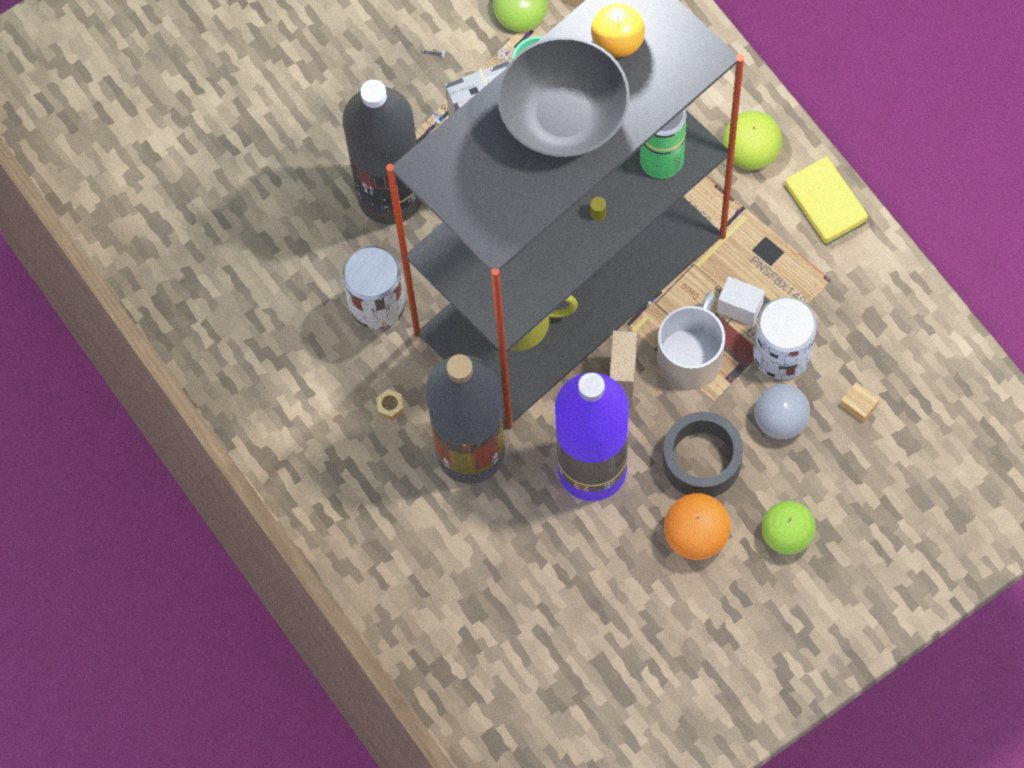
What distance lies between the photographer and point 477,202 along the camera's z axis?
3.306 meters

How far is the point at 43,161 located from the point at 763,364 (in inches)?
39.00

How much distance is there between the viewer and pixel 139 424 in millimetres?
4399

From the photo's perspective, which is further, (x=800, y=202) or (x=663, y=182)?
(x=800, y=202)

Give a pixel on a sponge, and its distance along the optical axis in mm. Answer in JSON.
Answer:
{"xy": [826, 201], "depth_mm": 3838}

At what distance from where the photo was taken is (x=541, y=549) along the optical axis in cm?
371.4

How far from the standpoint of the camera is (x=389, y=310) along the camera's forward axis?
12.371 ft

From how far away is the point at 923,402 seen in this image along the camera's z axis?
148.26 inches

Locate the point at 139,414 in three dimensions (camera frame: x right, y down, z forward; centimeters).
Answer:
(-53.9, 4.4, 427.7)

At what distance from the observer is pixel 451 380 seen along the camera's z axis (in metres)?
3.481

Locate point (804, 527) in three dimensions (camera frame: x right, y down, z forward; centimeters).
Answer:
(36.1, 17.7, 365.5)

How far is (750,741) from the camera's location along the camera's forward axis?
3.623m

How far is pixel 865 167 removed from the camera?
457.1 centimetres

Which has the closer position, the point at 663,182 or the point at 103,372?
the point at 663,182

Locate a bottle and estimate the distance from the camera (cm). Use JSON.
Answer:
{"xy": [377, 146], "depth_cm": 364.8}

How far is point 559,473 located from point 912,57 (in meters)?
1.242

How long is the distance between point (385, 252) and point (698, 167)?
1.390 ft

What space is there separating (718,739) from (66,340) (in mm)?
1381

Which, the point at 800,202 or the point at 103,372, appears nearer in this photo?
the point at 800,202
